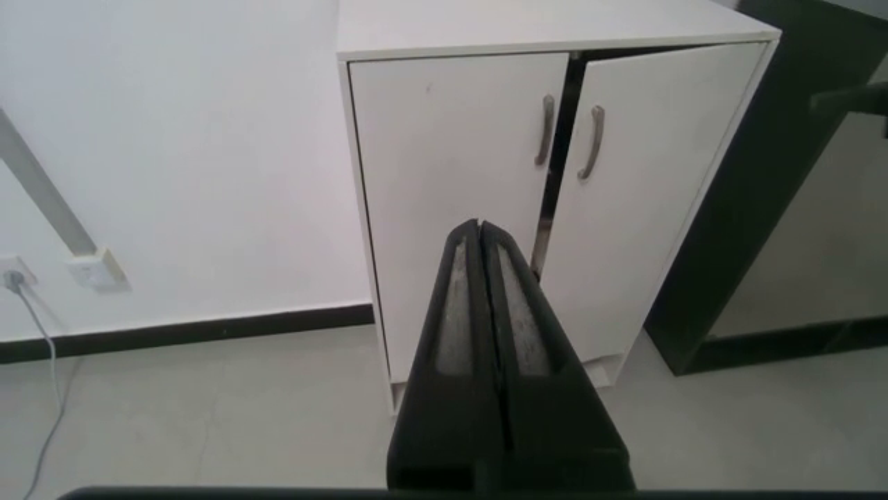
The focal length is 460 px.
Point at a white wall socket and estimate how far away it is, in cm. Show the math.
Position in the image: (97, 271)
Edge pixels: (76, 281), (116, 261)
Size in the image = √((116 - 76)² + (281 - 261)²) = 45 px
Physical size ≈ 8.3 cm
Distance = focal length · physical size / size in the image = 460 · 8.3 / 45 = 84.8 cm
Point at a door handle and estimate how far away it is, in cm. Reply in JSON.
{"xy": [584, 172], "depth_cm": 55.9}
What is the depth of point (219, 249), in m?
0.874
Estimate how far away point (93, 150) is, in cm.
71.2
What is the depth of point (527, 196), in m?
0.577
